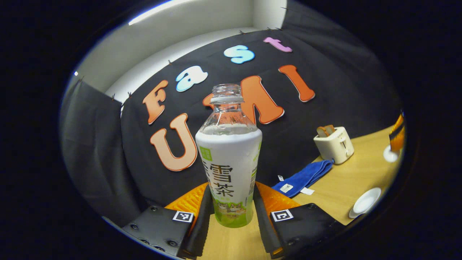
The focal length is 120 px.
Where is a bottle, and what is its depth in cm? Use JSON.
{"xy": [228, 135], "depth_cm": 8.0}
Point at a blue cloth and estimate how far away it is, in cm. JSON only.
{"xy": [302, 180], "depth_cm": 39.0}
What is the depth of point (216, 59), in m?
0.638
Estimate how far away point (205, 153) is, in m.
0.088
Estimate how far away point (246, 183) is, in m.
0.098
